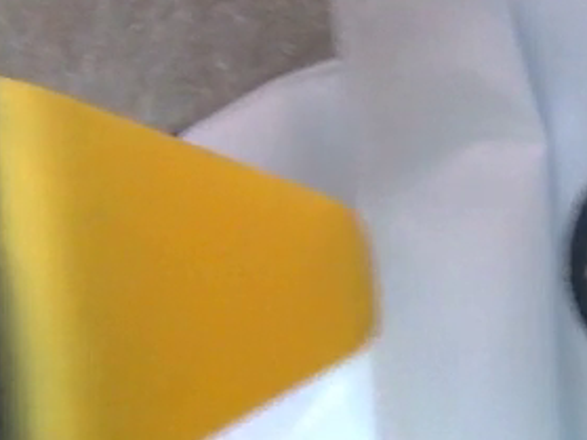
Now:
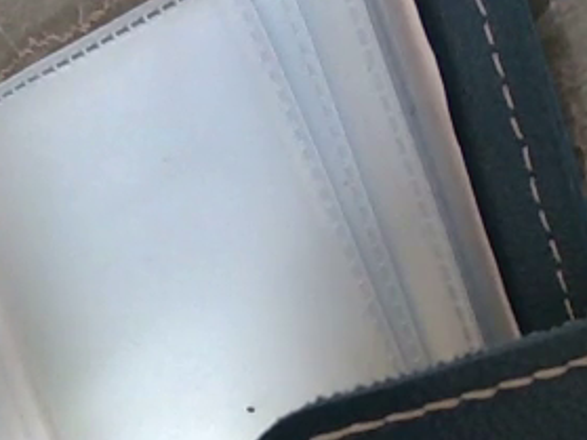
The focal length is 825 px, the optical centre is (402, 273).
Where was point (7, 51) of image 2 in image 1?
out of view
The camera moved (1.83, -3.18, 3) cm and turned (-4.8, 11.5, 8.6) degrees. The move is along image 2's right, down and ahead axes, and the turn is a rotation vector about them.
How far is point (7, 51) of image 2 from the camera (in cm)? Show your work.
In image 1: out of view, so can't triangulate
Depth: about 11.4 cm
